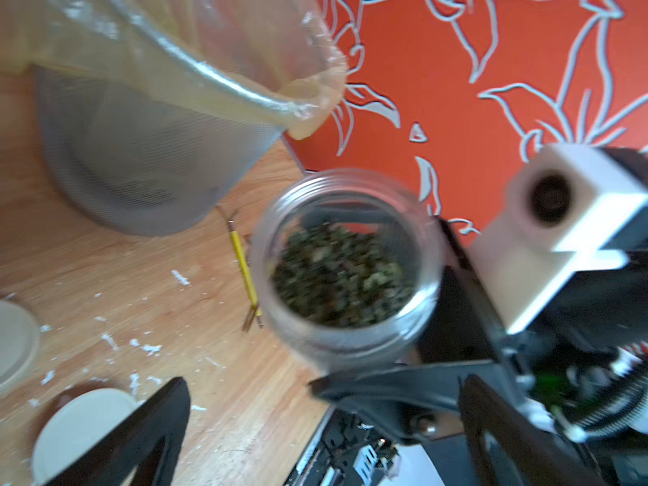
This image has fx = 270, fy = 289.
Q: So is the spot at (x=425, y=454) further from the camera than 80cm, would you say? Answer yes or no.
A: no
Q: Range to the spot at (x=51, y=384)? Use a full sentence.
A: The depth at the spot at (x=51, y=384) is 26.7cm.
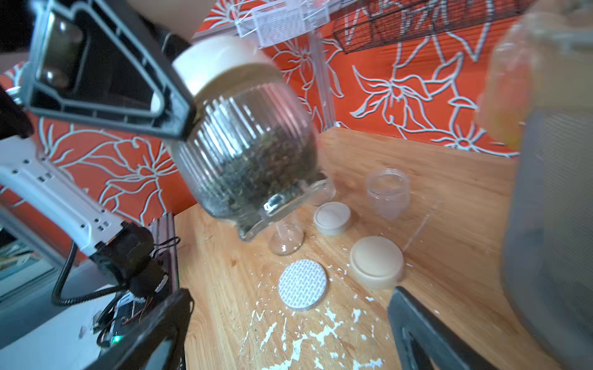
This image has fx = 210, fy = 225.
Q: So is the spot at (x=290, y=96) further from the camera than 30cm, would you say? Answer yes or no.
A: no
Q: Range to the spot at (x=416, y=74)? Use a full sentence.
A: The depth at the spot at (x=416, y=74) is 56.6cm.
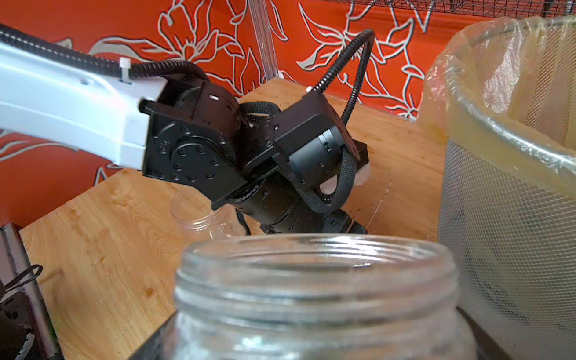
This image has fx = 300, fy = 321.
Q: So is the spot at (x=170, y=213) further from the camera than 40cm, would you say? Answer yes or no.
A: yes
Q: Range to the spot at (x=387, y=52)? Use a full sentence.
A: The depth at the spot at (x=387, y=52) is 65.1cm.
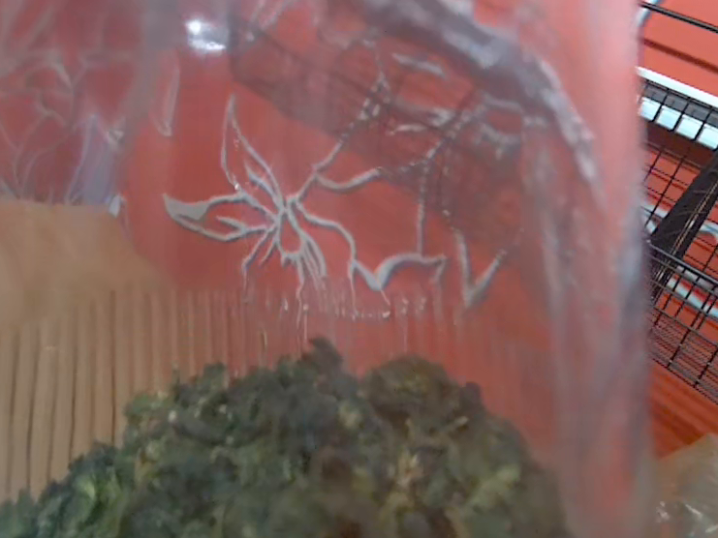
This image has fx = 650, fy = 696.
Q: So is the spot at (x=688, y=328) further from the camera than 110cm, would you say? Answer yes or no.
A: no
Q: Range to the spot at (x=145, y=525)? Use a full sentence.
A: The depth at the spot at (x=145, y=525) is 14.7cm.
